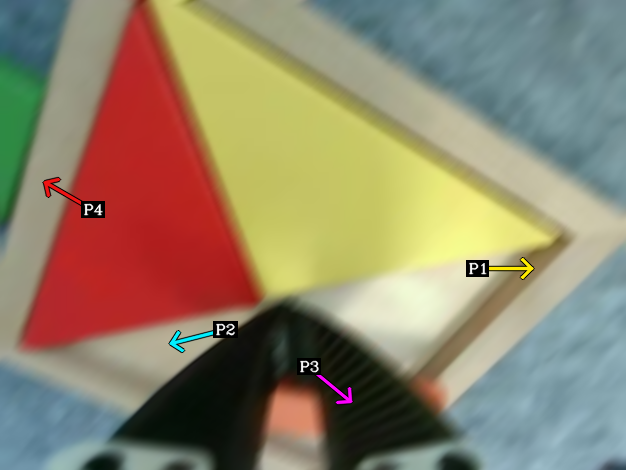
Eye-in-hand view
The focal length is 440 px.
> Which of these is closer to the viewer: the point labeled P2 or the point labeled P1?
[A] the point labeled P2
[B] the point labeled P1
B
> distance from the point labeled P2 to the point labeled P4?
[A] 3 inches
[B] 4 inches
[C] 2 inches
C
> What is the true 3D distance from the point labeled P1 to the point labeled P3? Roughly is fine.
2 inches
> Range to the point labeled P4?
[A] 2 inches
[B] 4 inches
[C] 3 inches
B
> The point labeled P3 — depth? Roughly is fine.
4 inches
